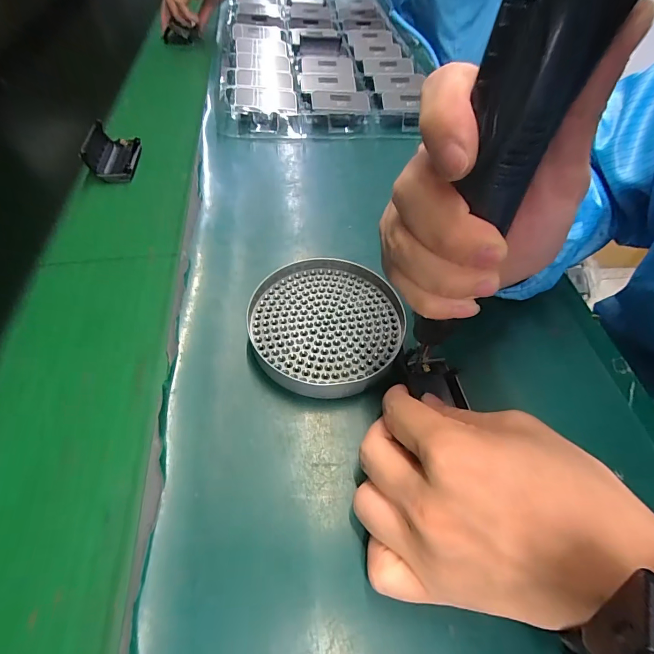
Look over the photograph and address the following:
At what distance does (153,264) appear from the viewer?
0.327m

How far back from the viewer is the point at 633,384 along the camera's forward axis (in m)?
0.270

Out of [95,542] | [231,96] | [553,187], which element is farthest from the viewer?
[231,96]

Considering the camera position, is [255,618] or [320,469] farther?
[320,469]

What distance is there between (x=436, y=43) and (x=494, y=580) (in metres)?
0.982

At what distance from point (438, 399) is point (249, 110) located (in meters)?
0.404

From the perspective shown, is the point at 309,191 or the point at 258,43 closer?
the point at 309,191

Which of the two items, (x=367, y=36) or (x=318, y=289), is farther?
(x=367, y=36)

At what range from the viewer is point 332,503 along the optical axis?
0.215 metres

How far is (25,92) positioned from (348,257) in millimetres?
763

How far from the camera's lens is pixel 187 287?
0.294 m

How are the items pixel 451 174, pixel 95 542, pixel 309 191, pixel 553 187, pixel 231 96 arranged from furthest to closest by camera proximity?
1. pixel 231 96
2. pixel 309 191
3. pixel 95 542
4. pixel 553 187
5. pixel 451 174

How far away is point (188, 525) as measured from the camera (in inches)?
7.86

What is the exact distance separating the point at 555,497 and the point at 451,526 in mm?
43

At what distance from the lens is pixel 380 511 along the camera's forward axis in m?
0.185

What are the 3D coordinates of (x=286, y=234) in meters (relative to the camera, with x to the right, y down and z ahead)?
(-0.039, -0.088, 0.348)

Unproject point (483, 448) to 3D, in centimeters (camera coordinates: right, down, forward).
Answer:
(6.8, 5.3, 15.9)

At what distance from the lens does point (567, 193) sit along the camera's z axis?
16.3cm

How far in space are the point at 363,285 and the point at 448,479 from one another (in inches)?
6.96

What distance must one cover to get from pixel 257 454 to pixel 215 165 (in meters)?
0.322

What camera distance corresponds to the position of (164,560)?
0.620 ft

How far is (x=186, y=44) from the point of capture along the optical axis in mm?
657

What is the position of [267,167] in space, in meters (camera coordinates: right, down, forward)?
(-0.068, -0.183, 0.418)
